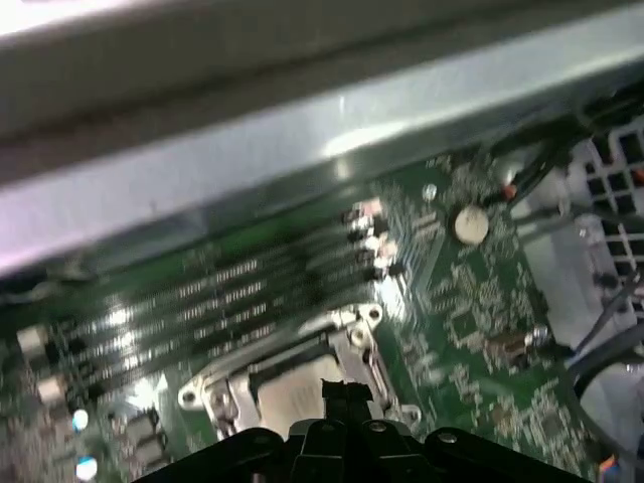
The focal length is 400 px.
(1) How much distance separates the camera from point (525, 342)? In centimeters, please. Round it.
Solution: Estimated at 21 cm.
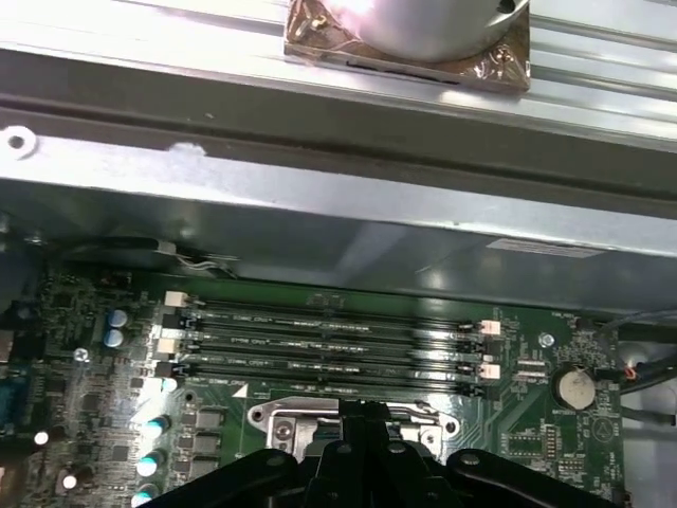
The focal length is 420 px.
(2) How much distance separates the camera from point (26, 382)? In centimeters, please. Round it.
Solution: Estimated at 19 cm.
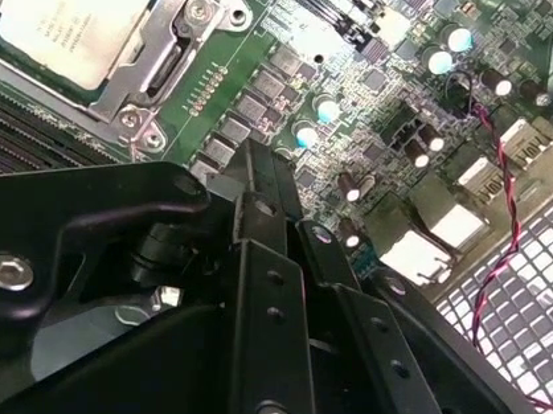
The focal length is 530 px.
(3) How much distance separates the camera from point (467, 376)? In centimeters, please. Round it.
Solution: Estimated at 10 cm.
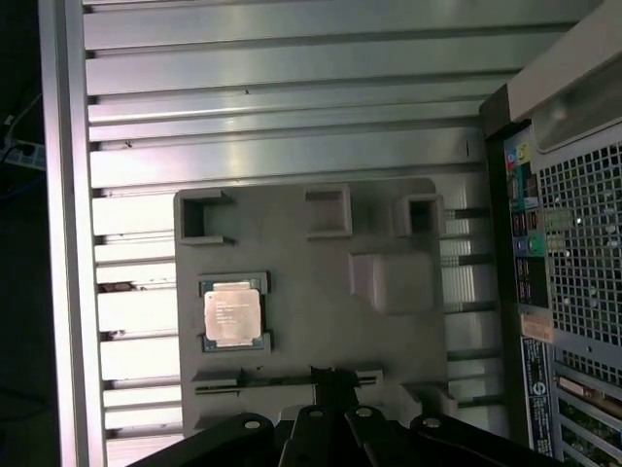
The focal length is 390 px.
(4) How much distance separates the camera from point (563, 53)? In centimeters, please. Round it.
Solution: Estimated at 22 cm.
